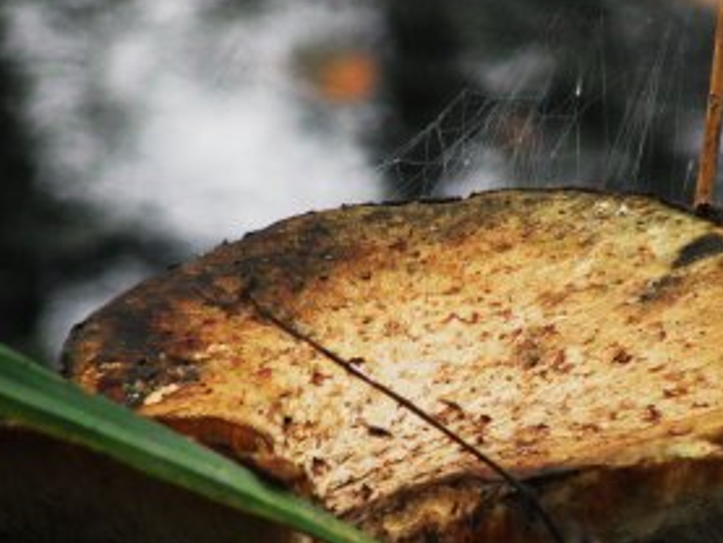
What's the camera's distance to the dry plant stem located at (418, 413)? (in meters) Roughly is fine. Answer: Around 0.49 m.
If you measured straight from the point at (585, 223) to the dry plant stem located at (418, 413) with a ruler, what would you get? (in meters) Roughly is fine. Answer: Around 0.19 m.
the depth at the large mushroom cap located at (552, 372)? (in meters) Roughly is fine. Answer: Around 0.61 m.
